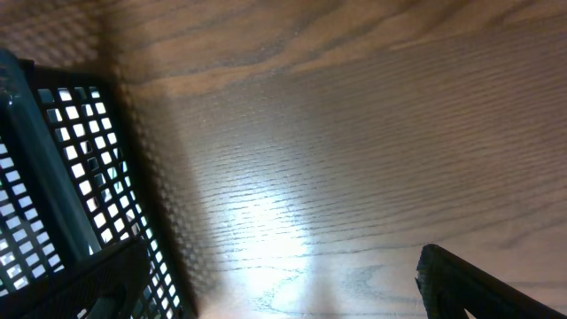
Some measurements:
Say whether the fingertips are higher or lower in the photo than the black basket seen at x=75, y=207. Lower
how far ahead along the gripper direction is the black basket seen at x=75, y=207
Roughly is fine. 3 inches
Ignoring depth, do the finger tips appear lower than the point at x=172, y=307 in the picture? No
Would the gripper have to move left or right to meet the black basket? Left
